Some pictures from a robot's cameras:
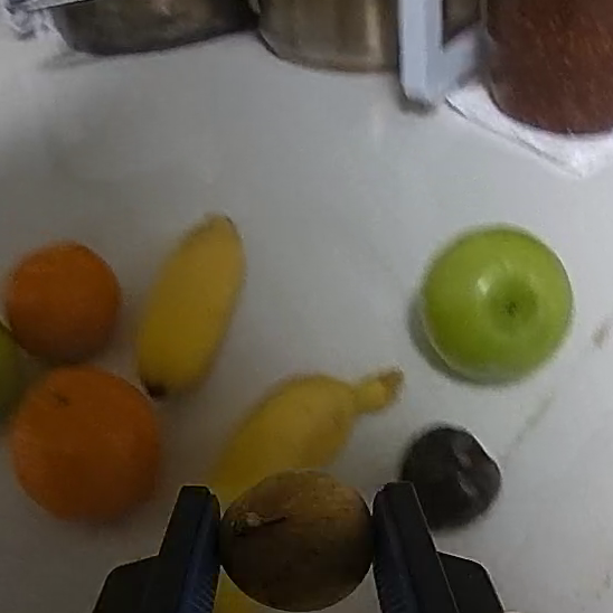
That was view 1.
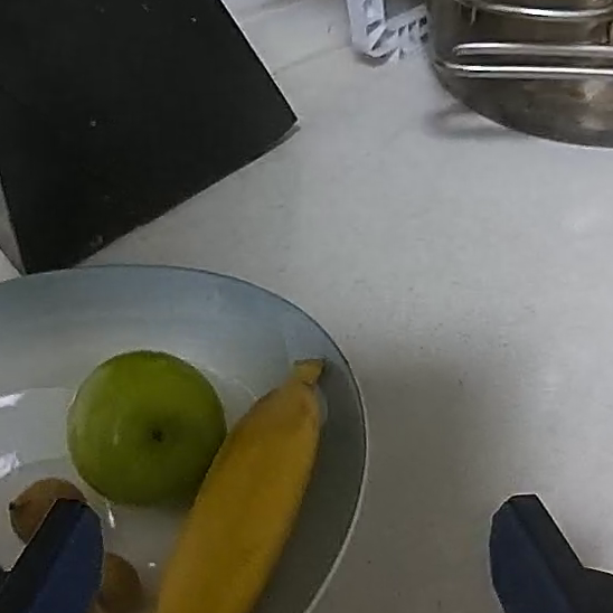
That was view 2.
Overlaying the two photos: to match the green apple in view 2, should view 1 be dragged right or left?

left

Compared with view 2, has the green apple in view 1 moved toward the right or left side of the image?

right

